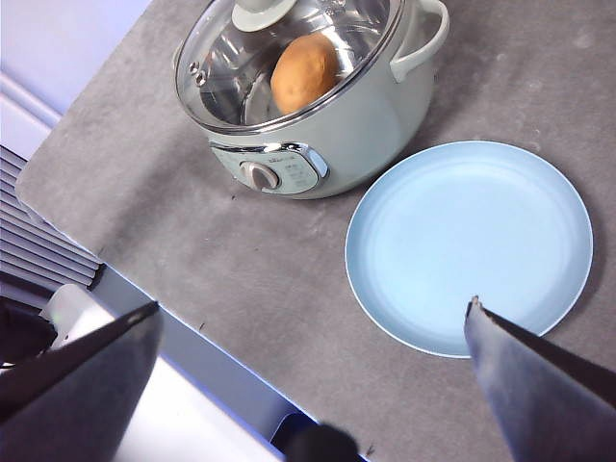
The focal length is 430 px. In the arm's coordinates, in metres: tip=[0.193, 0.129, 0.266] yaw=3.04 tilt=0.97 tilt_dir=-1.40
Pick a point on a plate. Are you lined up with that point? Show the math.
Plate: at (469, 244)
Where the gripper would land if it went straight down: (432, 424)
Offset right in the picture ~ 0.053 m
Offset up in the picture ~ 0.141 m
Picture right, in the arm's axes = (cos(yaw), sin(yaw)) = (cos(3.04), sin(3.04)) = (-0.995, 0.101)
Picture up, in the arm's axes = (-sin(yaw), cos(yaw)) = (-0.101, -0.995)
Move = offset right * picture right + offset up * picture up = 0.053 * (-0.995, 0.101) + 0.141 * (-0.101, -0.995) = (-0.067, -0.135) m
Goal = tip + move = (0.193, 0.129) + (-0.067, -0.135) = (0.126, -0.006) m
Distance to move = sqrt((-0.067)**2 + (-0.135)**2) = 0.151 m
Lined up (within 0.02 m)? 0.151 >= 0.02, so no
